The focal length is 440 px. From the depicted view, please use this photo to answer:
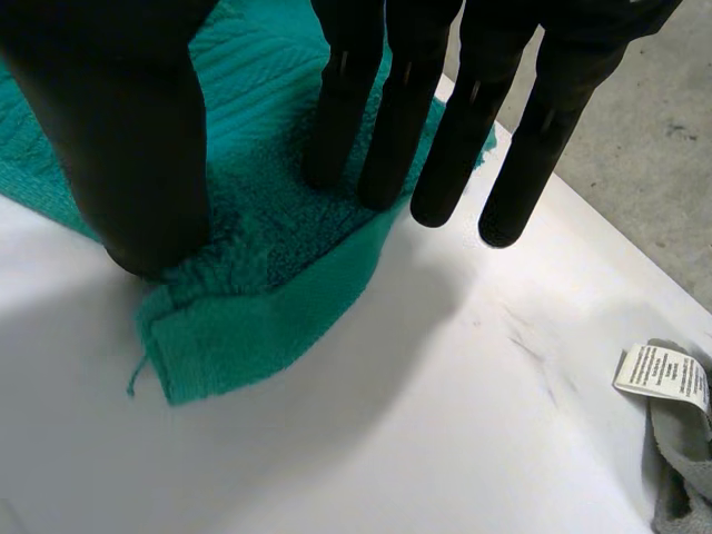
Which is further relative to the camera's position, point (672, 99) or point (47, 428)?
point (672, 99)

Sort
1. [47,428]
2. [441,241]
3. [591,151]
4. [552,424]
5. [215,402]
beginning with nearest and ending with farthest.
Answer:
1. [47,428]
2. [215,402]
3. [552,424]
4. [441,241]
5. [591,151]

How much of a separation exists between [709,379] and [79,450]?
28.4 cm

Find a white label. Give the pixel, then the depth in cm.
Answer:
(663,376), 19.6 cm

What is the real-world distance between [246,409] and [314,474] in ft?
0.067

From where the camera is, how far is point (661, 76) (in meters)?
0.435

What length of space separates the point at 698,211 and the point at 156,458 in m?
0.548

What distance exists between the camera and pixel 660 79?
0.435 meters

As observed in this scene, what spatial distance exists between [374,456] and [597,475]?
3.66 inches

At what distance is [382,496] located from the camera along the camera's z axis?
0.100 meters

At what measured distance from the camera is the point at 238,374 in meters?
0.101

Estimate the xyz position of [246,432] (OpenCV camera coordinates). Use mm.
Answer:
(-22, 36, 93)

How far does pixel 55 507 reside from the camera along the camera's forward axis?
0.068 metres

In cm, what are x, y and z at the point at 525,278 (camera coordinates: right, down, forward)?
(8.9, 0.8, 22.5)

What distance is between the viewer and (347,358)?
4.82 inches

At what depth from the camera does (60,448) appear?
0.241 ft

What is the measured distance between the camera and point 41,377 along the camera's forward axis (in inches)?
3.11

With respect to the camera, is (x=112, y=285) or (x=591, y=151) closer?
(x=112, y=285)
